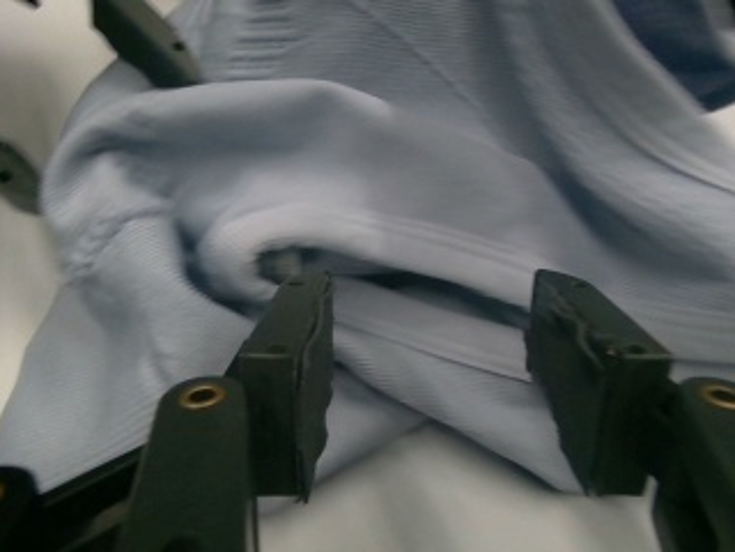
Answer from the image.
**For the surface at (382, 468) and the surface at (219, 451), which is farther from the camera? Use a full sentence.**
Between the surface at (219, 451) and the surface at (382, 468), the one that lies farther from the camera is the surface at (382, 468).

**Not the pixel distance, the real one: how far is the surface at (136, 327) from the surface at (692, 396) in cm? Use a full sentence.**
The surface at (136, 327) and the surface at (692, 396) are 11.2 cm apart.

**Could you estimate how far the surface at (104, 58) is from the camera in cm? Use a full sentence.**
The surface at (104, 58) appears at a camera distance of 25.4 cm.

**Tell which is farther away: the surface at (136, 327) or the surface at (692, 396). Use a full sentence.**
Depth comparison of the surface at (136, 327) and the surface at (692, 396): the farther is the surface at (136, 327).

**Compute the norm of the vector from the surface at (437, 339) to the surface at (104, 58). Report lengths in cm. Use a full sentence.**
The straight-line distance between the surface at (437, 339) and the surface at (104, 58) is 22.9 cm.

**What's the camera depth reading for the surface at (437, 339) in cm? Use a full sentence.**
The camera depth at the surface at (437, 339) is 13.4 cm.

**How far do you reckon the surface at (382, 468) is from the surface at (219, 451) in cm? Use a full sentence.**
Taking depth into account, the surface at (382, 468) and the surface at (219, 451) are 9.0 cm apart.

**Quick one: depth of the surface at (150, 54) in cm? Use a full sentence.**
The camera sees the surface at (150, 54) at a depth of 15.9 cm.

